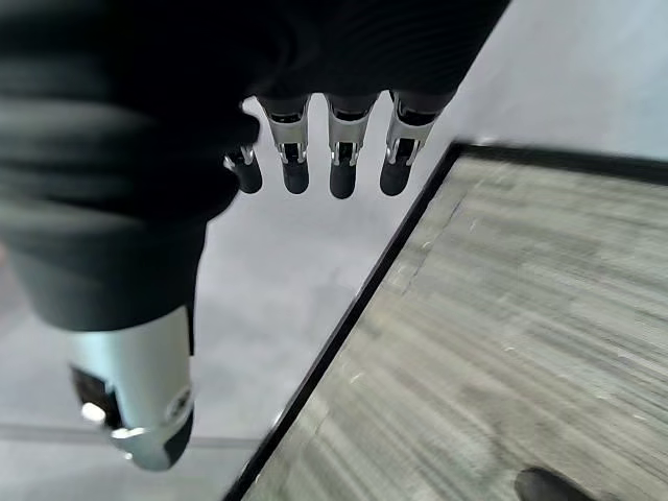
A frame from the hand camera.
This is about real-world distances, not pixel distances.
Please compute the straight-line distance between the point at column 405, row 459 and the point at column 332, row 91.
675mm
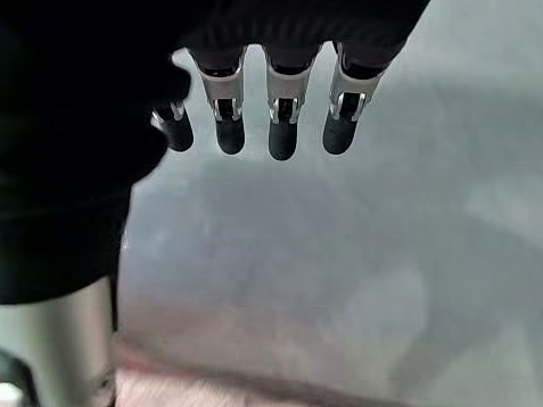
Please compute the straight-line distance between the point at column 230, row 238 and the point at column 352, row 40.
167mm
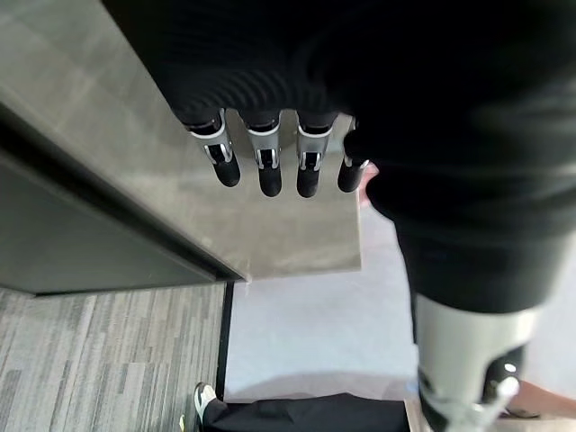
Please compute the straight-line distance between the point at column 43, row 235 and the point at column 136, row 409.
908mm
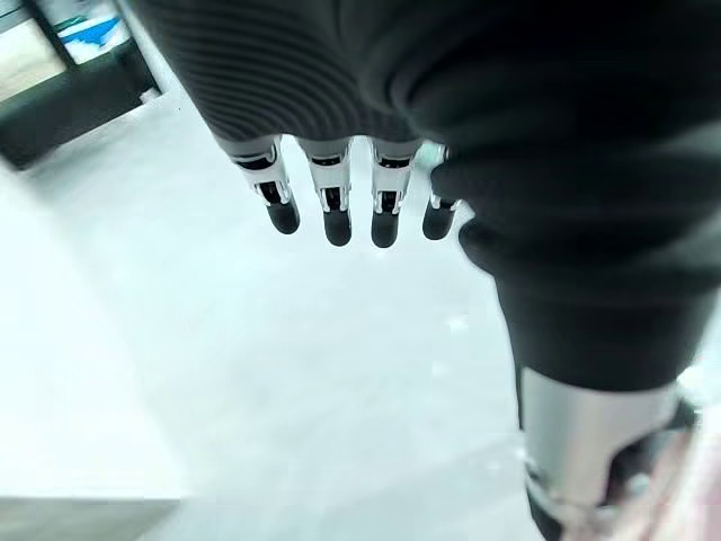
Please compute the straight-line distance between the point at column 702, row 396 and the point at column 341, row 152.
274mm
